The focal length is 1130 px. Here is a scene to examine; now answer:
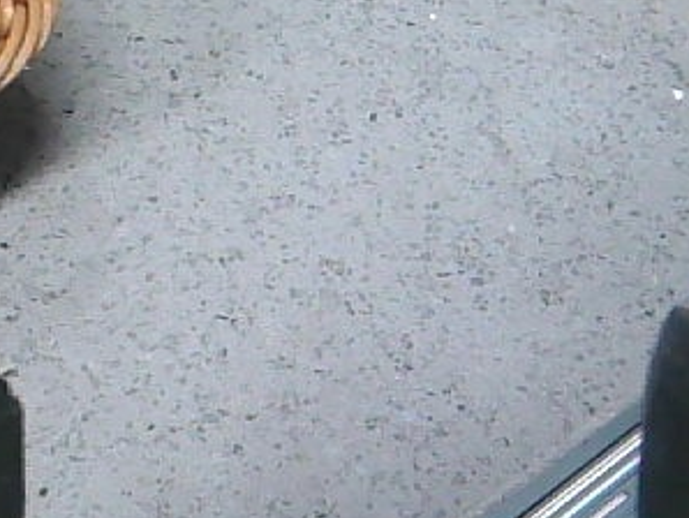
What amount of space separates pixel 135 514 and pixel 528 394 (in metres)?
0.10

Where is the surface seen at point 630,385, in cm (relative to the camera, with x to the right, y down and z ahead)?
(7.5, 3.3, 30.2)

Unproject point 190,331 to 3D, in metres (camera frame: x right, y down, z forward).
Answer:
(-0.041, 0.019, 0.303)

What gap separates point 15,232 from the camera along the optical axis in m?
0.31

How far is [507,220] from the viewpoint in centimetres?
32.4

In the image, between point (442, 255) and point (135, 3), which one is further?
point (135, 3)

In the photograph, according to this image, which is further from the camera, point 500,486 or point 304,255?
point 304,255

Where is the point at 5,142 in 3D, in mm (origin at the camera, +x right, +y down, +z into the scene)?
(-98, -34, 328)

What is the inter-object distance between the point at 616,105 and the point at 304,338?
0.12 meters

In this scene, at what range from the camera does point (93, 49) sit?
34.6 centimetres

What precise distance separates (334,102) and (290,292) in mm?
65

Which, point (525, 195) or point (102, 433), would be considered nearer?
point (102, 433)

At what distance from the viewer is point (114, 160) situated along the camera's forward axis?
32.7 centimetres

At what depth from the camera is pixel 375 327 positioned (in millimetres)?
306

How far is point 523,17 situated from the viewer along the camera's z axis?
36.0 centimetres

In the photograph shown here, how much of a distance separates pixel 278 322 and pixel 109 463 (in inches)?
2.21

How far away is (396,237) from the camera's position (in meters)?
0.32

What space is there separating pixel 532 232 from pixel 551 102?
0.155ft

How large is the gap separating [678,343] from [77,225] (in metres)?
0.23

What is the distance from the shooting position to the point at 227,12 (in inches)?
14.01

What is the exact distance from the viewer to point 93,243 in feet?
1.03

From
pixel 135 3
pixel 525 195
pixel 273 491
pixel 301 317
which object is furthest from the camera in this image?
pixel 135 3

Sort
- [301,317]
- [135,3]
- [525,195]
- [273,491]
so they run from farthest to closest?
[135,3] > [525,195] > [301,317] > [273,491]
